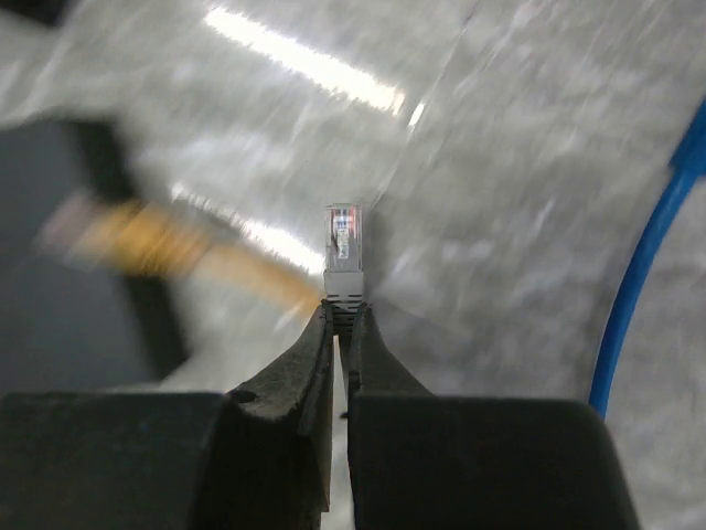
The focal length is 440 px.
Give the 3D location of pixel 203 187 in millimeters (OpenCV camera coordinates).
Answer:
(-59, -28, 161)

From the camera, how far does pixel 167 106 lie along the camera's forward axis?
0.156 m

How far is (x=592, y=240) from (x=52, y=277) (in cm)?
18.7

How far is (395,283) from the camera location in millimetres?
160

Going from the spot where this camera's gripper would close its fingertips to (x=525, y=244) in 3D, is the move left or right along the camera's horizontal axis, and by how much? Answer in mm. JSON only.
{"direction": "right", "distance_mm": 62}

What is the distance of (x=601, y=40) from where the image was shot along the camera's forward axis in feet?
0.437

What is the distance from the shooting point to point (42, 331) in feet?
0.510

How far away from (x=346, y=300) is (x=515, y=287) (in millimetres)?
61

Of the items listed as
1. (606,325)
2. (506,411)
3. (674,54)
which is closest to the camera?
(506,411)

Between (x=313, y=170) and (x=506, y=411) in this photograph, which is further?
(x=313, y=170)

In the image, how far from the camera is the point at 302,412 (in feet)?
0.198

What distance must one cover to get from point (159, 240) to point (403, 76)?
97 mm

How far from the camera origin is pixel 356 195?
155mm

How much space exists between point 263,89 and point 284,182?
0.032 metres

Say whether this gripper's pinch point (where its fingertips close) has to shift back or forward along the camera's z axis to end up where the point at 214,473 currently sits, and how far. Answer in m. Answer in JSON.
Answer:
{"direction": "back", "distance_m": 0.116}

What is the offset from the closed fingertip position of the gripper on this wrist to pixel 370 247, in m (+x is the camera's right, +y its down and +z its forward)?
(0.009, -0.024, 0.009)

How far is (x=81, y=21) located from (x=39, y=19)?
1.2 centimetres

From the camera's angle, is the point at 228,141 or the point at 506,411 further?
the point at 228,141

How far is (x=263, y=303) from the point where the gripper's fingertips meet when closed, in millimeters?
38

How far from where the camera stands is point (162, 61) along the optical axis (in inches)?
6.02

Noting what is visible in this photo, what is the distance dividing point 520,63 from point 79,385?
0.623 feet

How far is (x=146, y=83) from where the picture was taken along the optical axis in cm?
15.5

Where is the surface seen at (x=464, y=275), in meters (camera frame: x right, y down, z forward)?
(0.037, 0.005, 0.156)

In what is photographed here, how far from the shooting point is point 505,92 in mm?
140

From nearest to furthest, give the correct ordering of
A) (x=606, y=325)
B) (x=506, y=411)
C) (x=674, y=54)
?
1. (x=506, y=411)
2. (x=674, y=54)
3. (x=606, y=325)

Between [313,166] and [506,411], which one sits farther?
[313,166]

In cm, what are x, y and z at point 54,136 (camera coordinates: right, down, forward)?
(-9.8, -4.0, 13.8)
